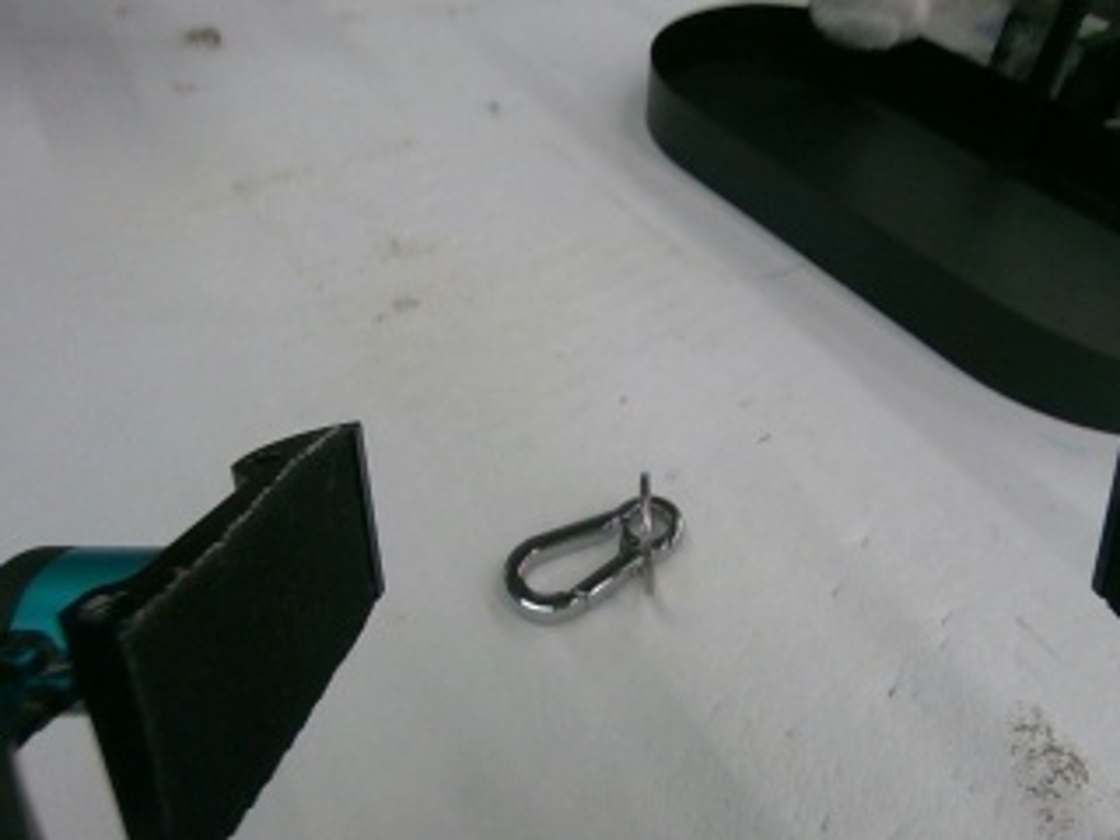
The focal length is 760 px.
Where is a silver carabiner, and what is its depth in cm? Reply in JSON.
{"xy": [645, 519], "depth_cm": 19.6}
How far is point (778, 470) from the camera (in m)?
0.223
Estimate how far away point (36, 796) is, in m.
0.149
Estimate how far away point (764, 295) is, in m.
0.278
